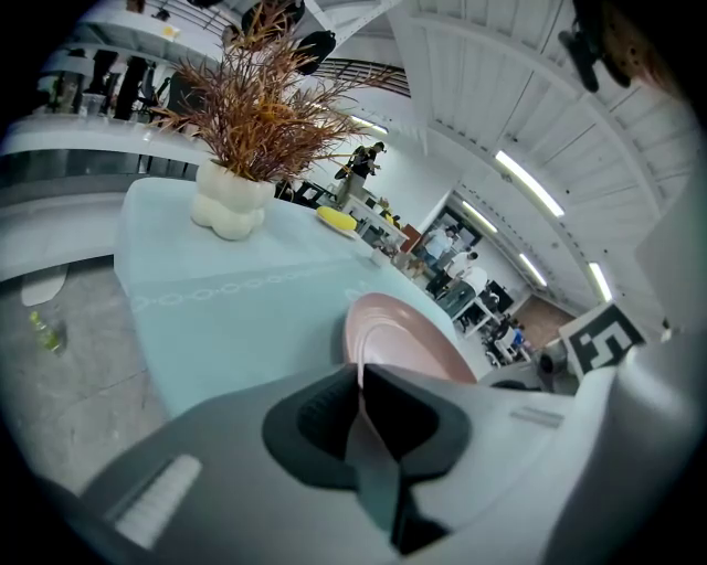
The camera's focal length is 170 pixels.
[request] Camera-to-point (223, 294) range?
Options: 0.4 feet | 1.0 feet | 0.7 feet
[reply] 0.4 feet
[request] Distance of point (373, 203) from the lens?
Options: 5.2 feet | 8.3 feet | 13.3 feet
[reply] 5.2 feet
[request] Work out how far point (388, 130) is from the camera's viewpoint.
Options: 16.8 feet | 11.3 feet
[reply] 11.3 feet
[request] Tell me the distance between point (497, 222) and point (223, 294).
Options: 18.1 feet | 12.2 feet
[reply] 18.1 feet
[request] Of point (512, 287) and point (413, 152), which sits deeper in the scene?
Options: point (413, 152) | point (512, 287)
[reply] point (512, 287)
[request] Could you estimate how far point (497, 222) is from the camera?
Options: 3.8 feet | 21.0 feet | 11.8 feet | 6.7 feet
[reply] 11.8 feet
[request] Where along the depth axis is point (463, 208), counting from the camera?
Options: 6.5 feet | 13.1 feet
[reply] 13.1 feet
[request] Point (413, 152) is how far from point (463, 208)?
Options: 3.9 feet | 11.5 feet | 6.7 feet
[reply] 6.7 feet
